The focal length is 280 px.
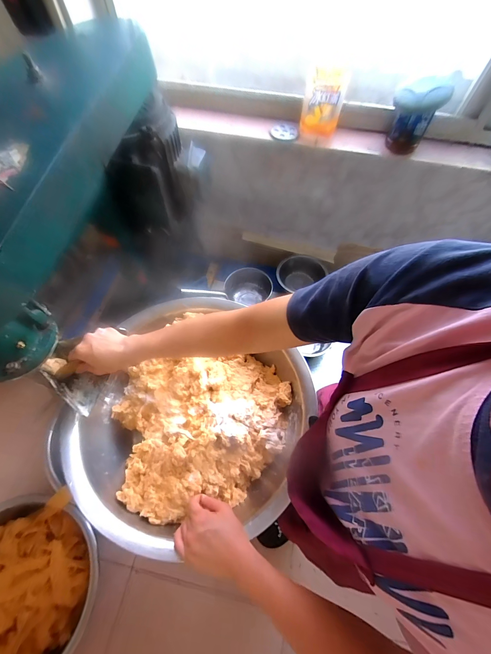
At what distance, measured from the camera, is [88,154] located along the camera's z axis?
420mm

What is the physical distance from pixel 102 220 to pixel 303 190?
0.592m

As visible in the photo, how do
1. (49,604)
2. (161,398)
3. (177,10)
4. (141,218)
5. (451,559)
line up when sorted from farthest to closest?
(49,604) > (177,10) > (141,218) > (161,398) > (451,559)

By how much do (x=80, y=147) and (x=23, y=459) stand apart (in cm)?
141.2

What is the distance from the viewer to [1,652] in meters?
0.832

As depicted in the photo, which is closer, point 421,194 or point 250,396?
point 250,396

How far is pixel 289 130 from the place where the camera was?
0.771m

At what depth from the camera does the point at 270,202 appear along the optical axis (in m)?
0.920

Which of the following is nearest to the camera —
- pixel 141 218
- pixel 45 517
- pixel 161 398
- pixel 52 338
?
pixel 52 338

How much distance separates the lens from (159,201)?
62.1 centimetres

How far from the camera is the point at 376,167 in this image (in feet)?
2.581

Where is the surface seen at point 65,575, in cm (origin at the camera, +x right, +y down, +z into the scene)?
(-59.5, 82.4, 92.6)

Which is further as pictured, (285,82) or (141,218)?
(285,82)

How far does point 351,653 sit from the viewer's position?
0.308m

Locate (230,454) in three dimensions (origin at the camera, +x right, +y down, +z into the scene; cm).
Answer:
(-2.9, 24.5, 53.6)

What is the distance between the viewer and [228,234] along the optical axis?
1.004 metres

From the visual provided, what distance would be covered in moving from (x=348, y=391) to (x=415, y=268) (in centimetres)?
13.8

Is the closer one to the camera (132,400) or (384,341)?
(384,341)

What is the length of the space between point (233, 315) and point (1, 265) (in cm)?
27.1

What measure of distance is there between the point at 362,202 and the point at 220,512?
899 millimetres

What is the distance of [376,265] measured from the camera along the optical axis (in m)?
0.256

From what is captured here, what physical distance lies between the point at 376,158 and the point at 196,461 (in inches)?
34.58

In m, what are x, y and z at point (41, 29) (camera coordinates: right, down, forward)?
(-0.459, -0.670, 0.628)
